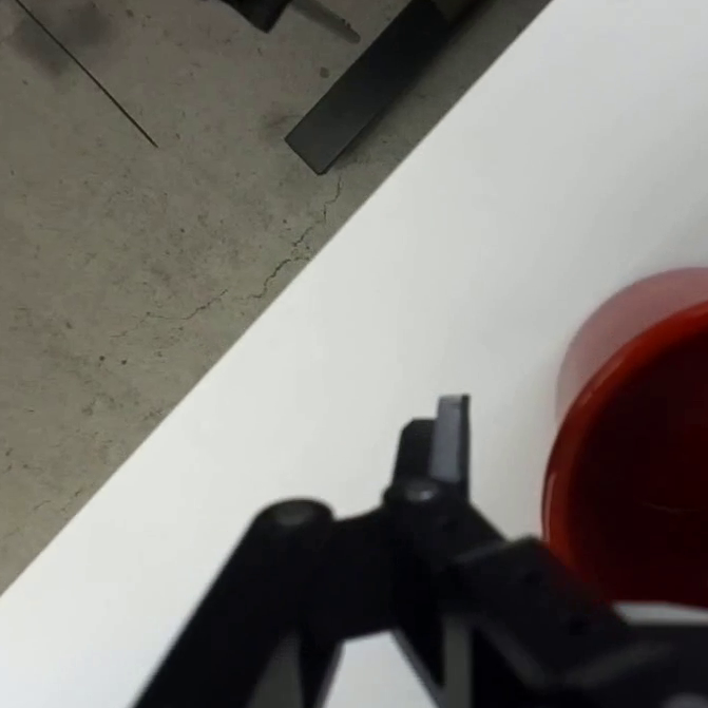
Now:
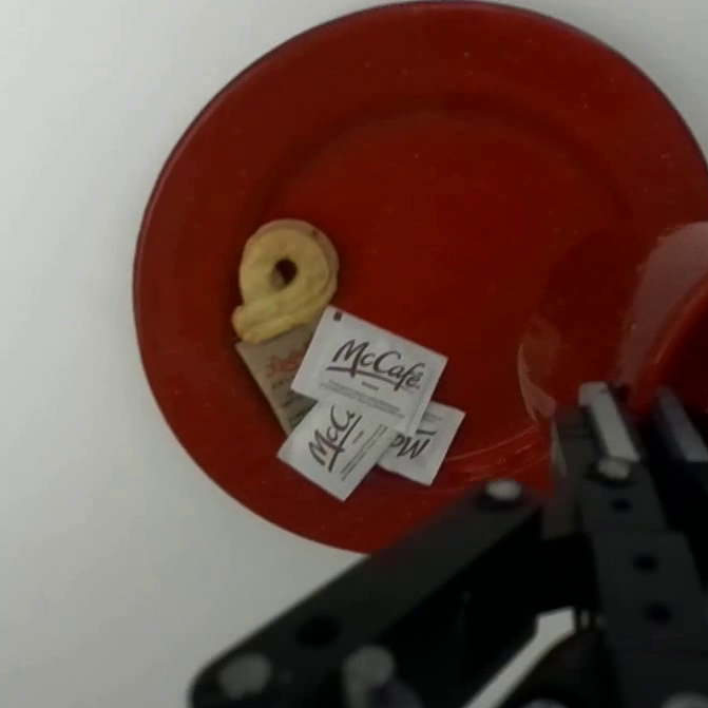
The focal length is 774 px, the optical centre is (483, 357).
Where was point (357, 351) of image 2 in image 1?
out of view
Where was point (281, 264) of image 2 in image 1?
out of view
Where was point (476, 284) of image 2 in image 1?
out of view
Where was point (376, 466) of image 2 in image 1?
out of view
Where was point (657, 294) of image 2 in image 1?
moved
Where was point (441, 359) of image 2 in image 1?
out of view
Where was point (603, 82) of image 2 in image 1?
out of view
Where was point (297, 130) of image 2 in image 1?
out of view
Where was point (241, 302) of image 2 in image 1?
out of view
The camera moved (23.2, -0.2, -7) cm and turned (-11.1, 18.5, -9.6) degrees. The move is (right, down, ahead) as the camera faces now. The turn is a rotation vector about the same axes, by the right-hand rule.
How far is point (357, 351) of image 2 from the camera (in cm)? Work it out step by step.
Same point in image 1: out of view, so can't triangulate
Estimated depth ~ 34.7 cm
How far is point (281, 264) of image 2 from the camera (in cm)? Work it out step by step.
Same point in image 1: out of view, so can't triangulate
Estimated depth ~ 32.5 cm
